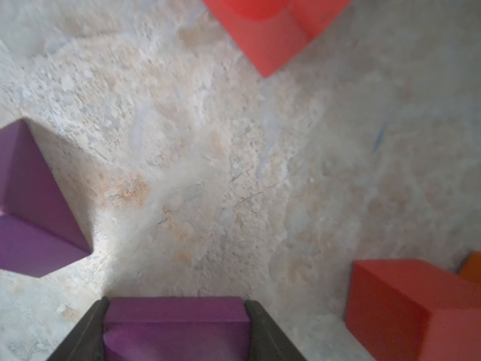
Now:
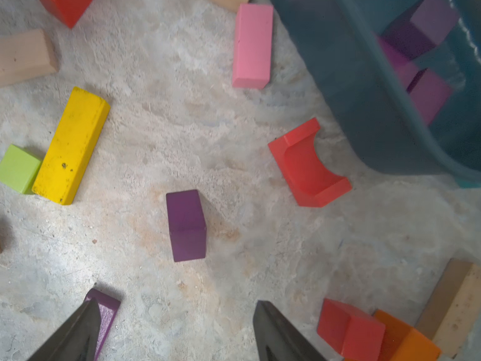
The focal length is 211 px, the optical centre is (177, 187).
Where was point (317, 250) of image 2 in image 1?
[325, 169]
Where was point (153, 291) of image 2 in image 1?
[22, 334]
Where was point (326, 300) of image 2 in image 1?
[357, 264]
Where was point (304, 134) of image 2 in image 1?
out of view
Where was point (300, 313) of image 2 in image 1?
[307, 299]
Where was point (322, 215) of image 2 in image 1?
[326, 83]
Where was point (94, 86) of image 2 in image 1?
out of view
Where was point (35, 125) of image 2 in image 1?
out of view
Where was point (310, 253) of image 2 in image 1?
[310, 180]
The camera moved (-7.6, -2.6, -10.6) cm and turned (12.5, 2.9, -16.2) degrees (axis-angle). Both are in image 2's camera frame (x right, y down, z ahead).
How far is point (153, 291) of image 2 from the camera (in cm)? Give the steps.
Same point in image 1: (22, 334)
Lens distortion: small, but non-square pixels can throw off triangulation
Depth by eye ≈ 18.9 cm
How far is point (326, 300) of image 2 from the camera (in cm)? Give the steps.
Same point in image 1: (357, 264)
Lens distortion: small, but non-square pixels can throw off triangulation
Depth by eye ≈ 18.8 cm
